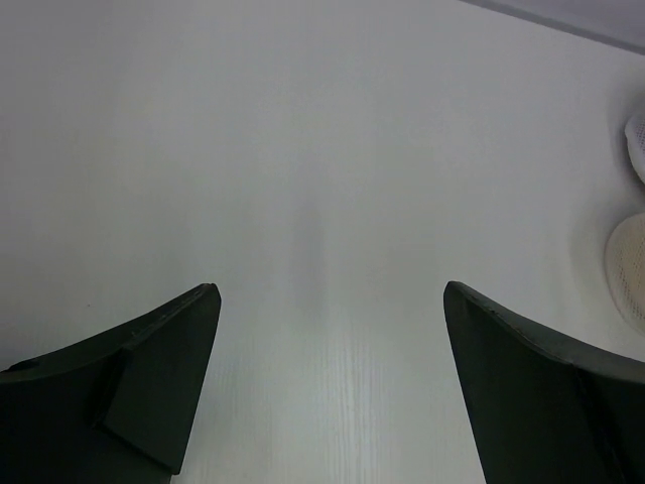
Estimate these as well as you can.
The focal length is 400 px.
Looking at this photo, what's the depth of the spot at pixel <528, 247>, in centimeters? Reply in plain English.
I'd say 45.3 cm.
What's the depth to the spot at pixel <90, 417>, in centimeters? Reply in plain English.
Its depth is about 7.2 cm.
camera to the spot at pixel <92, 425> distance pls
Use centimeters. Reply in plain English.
7.2 cm.
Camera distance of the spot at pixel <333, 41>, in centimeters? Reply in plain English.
I'd say 42.9 cm.
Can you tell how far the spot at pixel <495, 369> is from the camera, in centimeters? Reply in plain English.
I'd estimate 10.3 cm.
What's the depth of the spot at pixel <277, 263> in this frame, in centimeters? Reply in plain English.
Roughly 35.9 cm.
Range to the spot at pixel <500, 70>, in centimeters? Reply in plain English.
Somewhere near 50.0 cm.
